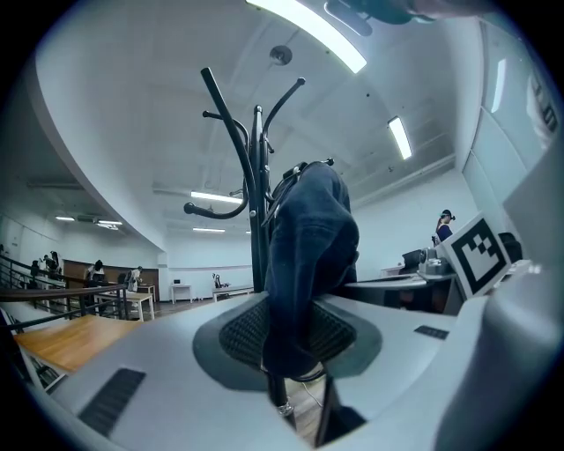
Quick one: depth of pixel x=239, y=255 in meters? The camera is separated from pixel x=239, y=255 by 5.60 metres.
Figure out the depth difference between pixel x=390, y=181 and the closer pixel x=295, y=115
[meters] Subtracting the depth of pixel x=295, y=115 from that of pixel x=390, y=181 gives 0.99 metres.
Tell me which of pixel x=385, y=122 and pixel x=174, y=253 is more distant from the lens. Of pixel x=385, y=122 and pixel x=174, y=253, the more distant from the viewpoint is pixel x=174, y=253.
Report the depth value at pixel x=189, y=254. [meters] The distance from the camera to pixel x=189, y=254 is 4.70 metres.
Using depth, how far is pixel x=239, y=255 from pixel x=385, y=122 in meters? distance from pixel x=239, y=255 to pixel x=385, y=122 is roughly 6.49 metres
